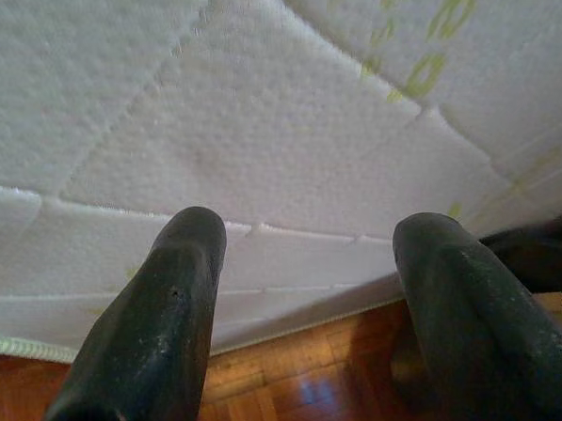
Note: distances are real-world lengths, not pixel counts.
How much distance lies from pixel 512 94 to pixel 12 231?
0.212 m

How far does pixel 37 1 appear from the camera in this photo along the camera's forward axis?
0.080m

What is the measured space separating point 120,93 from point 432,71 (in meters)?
0.102

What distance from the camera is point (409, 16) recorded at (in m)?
0.109

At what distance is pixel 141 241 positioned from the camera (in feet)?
0.637

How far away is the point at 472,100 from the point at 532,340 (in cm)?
12.2

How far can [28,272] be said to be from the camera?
19.4 cm

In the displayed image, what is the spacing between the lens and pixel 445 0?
107 mm

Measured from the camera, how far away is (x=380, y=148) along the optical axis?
168 mm

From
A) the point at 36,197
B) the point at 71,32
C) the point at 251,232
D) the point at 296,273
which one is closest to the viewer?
the point at 71,32

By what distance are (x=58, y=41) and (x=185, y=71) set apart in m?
0.030

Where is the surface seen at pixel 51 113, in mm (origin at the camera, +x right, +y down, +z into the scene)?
(-64, -27, 106)

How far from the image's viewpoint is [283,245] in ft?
0.819

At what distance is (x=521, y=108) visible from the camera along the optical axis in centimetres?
16.9

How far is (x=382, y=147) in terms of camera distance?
0.549 feet

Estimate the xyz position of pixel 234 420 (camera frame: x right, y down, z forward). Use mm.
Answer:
(-82, 374, 682)

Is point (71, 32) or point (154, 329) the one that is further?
point (71, 32)

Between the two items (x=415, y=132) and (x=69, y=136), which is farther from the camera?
(x=415, y=132)

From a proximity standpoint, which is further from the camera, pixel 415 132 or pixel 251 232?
pixel 251 232

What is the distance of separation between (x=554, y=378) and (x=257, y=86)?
100mm

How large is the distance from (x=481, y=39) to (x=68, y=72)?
12.5 centimetres

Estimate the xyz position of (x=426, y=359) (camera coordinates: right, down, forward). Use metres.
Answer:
(0.032, 0.033, 0.083)

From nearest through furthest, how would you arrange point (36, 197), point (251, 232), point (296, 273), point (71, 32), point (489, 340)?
point (489, 340)
point (71, 32)
point (36, 197)
point (251, 232)
point (296, 273)
